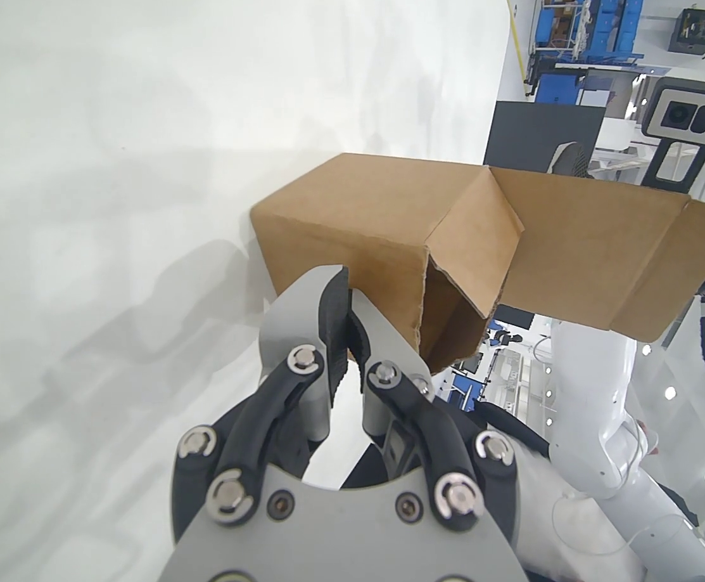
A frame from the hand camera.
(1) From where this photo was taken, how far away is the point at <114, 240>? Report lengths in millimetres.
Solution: 85
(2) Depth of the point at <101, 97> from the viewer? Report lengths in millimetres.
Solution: 73
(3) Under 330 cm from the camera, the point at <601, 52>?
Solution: No.
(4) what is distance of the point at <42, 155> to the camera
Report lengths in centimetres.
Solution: 6.5
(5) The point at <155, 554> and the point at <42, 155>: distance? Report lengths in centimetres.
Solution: 16.6
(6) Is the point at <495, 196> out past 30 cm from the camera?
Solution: No.
